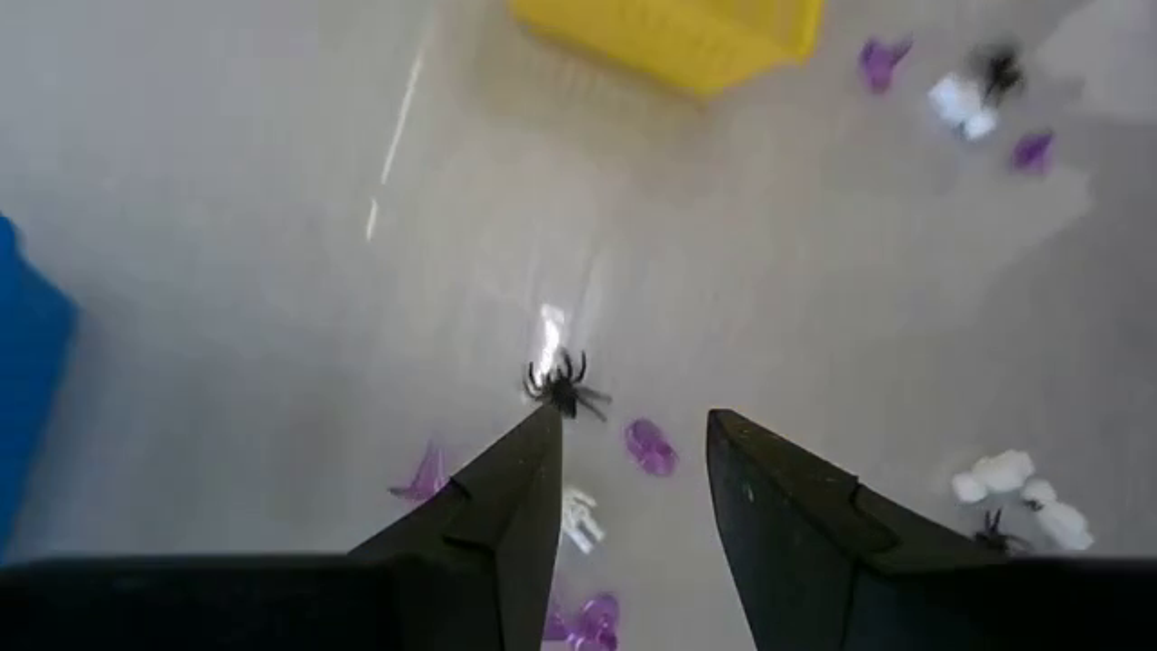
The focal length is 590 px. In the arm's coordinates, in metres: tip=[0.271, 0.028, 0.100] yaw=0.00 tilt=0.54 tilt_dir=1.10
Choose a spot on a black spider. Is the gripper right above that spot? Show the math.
Black spider: at (568, 384)
Spot straight below the gripper: (533, 421)
Gap right in the image: about 0.014 m
Gap up in the image: about 0.014 m
Image right, in the arm's axes = (cos(yaw), sin(yaw)) = (cos(0.00), sin(0.00)) = (1.000, 0.000)
Image up, in the arm's axes = (-sin(yaw), cos(yaw)) = (0.000, 1.000)
Move = gap right * image right + gap up * image up = 0.014 * (1.000, 0.000) + 0.014 * (0.000, 1.000) = (0.014, 0.014) m
Target = tip + move = (0.271, 0.028) + (0.014, 0.014) = (0.285, 0.042) m
Distance to move = sqrt(0.014^2 + 0.014^2) = 0.01980 m
Lined up (within 0.02 m)? 0.01980 < 0.02, so yes
